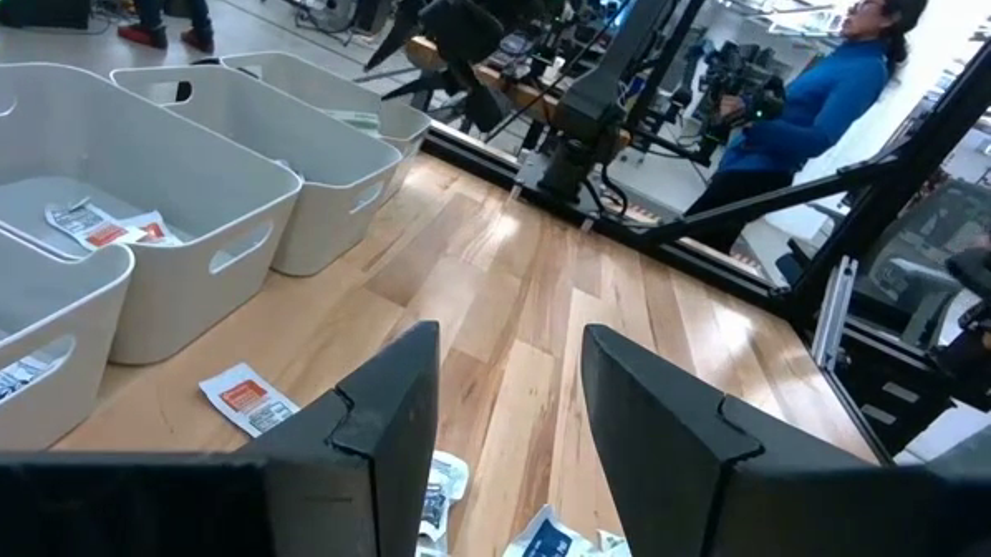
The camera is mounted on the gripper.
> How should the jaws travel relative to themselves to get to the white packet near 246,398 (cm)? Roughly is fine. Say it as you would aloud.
Left thirteen centimetres, down eleven centimetres, forward fifteen centimetres.
